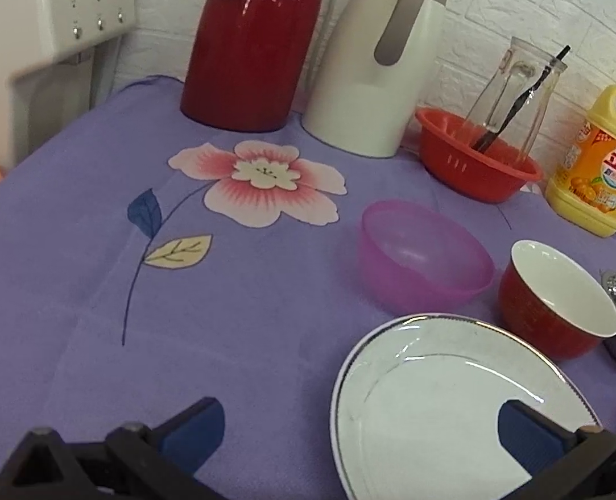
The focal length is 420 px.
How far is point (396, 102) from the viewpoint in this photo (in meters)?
0.46

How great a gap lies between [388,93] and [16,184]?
37.9cm

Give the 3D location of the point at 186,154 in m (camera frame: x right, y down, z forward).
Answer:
(-0.112, -0.089, 0.372)

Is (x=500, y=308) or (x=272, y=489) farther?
(x=500, y=308)

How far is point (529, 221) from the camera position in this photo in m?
0.49

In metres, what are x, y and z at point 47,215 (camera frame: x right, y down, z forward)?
(-0.183, -0.029, 0.256)

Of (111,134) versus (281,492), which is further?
(111,134)

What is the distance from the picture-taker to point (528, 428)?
105 millimetres

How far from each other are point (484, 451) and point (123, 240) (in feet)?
0.82

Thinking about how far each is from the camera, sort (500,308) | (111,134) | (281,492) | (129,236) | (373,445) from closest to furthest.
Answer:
1. (281,492)
2. (373,445)
3. (129,236)
4. (500,308)
5. (111,134)

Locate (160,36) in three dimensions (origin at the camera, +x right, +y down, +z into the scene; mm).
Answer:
(-227, -320, 547)

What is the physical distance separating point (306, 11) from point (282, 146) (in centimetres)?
15.9

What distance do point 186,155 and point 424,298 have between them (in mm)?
246

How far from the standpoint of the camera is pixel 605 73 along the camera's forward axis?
0.52 meters

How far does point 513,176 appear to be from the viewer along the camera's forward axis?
0.45m

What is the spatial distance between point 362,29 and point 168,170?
0.25 meters

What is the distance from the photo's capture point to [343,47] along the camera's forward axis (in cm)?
43.4

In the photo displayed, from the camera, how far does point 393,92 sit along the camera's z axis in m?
0.45

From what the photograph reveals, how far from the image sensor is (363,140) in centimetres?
47.9

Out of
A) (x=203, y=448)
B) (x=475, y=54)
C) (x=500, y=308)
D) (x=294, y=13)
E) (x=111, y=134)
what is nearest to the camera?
(x=203, y=448)

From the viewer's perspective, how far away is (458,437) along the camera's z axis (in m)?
0.20

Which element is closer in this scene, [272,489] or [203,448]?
[203,448]

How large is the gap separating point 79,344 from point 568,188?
0.63 meters
